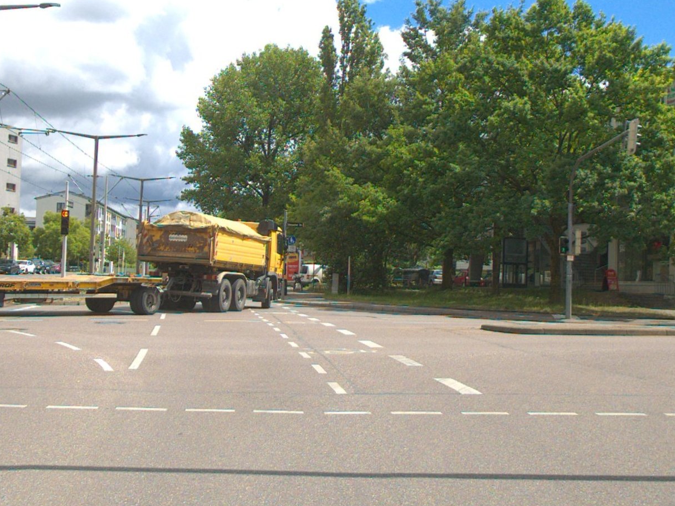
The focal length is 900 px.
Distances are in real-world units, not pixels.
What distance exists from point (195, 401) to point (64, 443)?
8.49 feet

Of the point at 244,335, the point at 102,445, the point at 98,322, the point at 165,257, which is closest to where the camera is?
the point at 102,445

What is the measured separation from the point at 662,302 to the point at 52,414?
120 feet

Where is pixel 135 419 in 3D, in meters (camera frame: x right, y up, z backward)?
(-1.90, -1.50, -8.35)

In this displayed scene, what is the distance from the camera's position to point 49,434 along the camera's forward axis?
7.48 meters

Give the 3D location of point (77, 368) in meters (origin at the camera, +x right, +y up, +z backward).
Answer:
(-3.55, -1.50, -12.06)

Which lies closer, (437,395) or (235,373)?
(437,395)

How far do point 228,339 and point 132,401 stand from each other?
8037 millimetres

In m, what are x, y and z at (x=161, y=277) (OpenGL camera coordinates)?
(-5.10, -0.69, -25.80)

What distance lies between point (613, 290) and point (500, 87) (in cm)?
1368

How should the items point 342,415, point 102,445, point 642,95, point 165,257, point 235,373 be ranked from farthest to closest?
point 642,95, point 165,257, point 235,373, point 342,415, point 102,445

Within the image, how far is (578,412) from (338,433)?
283cm

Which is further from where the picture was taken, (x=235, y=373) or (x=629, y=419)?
(x=235, y=373)

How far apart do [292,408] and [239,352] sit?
5.58m

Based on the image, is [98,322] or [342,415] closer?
[342,415]

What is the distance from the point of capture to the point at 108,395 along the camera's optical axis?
9.74m

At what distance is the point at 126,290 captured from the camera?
25.7 m

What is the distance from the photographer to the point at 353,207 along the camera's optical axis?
43340 mm

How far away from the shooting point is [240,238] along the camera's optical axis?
2999 cm

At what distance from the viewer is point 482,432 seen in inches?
317

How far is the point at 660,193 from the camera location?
3408 centimetres

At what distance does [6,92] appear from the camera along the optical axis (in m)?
30.1

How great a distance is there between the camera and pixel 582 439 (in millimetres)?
7869
